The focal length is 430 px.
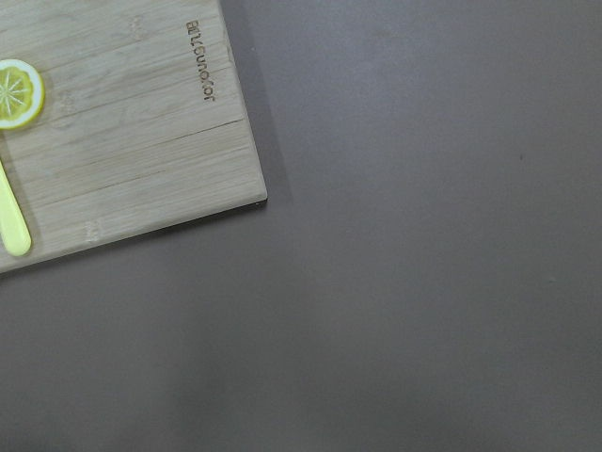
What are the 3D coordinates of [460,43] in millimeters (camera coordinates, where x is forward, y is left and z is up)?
(346, -126, 144)

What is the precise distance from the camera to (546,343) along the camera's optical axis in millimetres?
322

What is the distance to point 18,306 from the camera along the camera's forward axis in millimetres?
370

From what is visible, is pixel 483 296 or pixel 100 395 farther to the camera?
pixel 100 395

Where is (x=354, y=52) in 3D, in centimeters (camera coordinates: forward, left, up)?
(35.5, -4.2, 14.0)

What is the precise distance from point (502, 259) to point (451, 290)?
1.78 inches

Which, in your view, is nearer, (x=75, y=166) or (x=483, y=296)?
(x=483, y=296)

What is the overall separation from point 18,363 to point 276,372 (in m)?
0.220

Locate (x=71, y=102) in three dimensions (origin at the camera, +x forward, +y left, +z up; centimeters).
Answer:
(36.1, 19.1, 10.2)

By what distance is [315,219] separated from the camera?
13.69 inches

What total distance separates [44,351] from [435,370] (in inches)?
12.56

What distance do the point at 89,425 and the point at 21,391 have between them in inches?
2.66

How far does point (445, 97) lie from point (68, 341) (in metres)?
0.367

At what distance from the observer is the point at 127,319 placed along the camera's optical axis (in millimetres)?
358

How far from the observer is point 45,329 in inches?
14.38

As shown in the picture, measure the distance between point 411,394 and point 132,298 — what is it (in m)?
0.235

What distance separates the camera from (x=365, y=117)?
35.0 cm

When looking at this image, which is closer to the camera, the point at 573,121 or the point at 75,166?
the point at 573,121

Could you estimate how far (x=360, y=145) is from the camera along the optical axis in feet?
1.143

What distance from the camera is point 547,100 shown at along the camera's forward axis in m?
0.335

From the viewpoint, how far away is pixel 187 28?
0.355 meters
